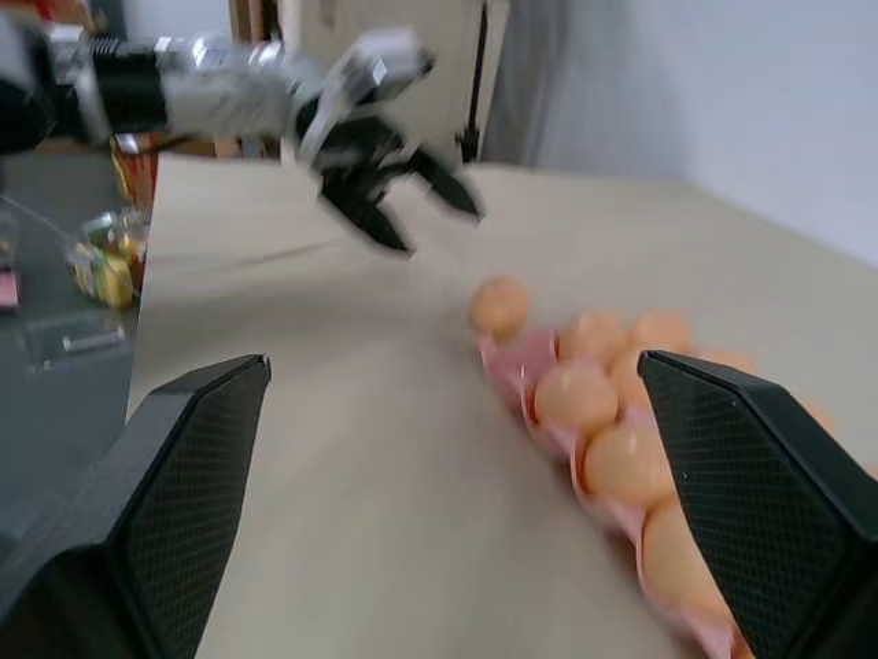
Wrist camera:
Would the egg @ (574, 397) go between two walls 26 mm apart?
no
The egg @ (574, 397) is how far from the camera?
around 264 mm
